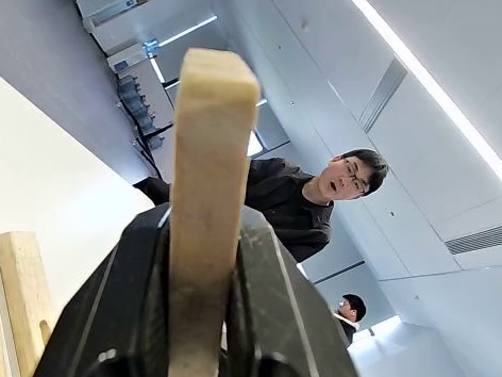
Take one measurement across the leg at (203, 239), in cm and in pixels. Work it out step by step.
Actual span ~ 1.4 cm
Endpoints: (171, 236), (237, 244)
Apparent span = sqrt((237 - 171)**2 + (244 - 236)**2) = 66 px
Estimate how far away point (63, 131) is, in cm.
59.6
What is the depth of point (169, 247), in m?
0.074
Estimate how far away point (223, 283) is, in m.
0.069
